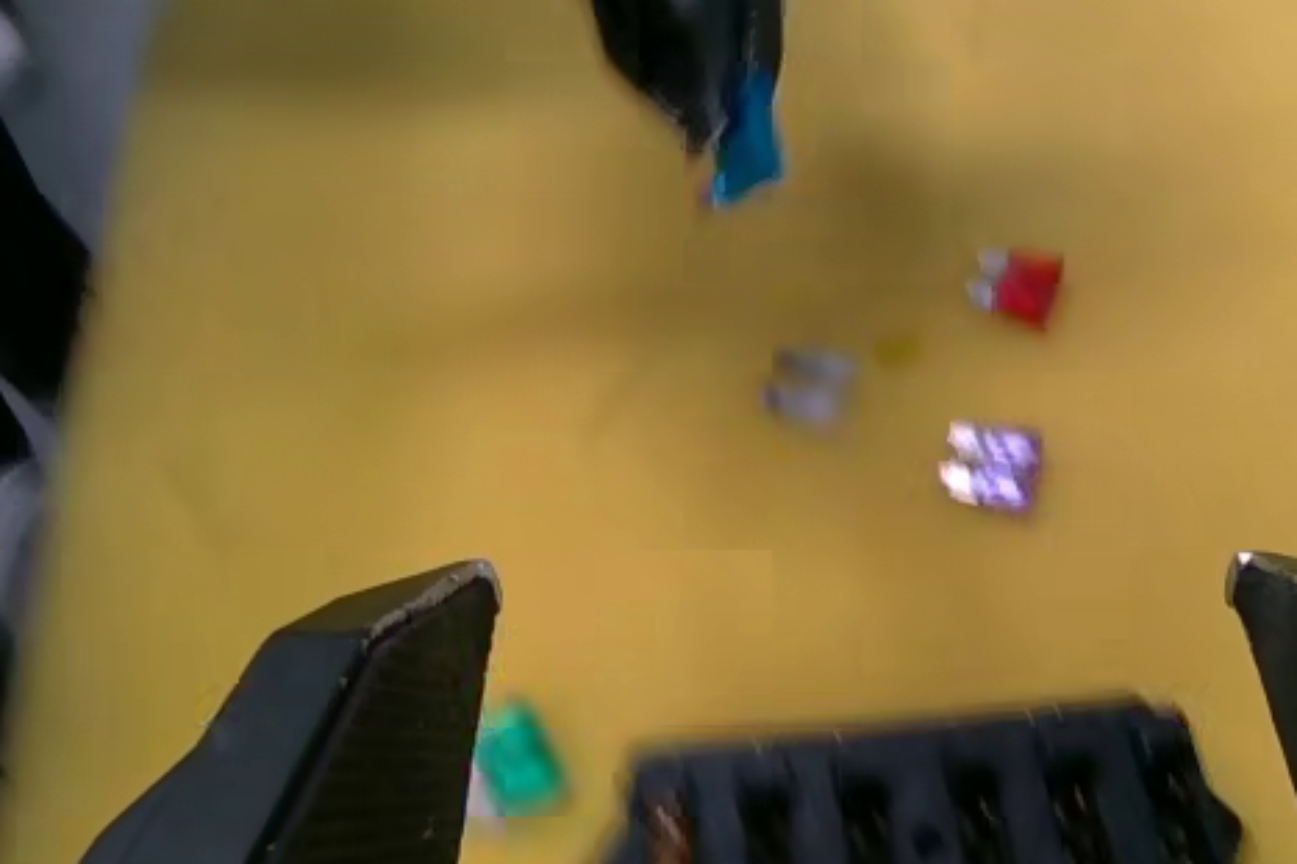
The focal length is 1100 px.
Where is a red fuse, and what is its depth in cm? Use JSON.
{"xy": [1023, 281], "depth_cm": 24.6}
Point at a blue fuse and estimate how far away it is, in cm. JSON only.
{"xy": [751, 156], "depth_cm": 17.8}
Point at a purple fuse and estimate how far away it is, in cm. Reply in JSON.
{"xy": [998, 448], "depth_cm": 22.5}
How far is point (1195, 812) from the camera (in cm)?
16.3
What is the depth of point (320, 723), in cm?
6.7
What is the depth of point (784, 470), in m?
0.222
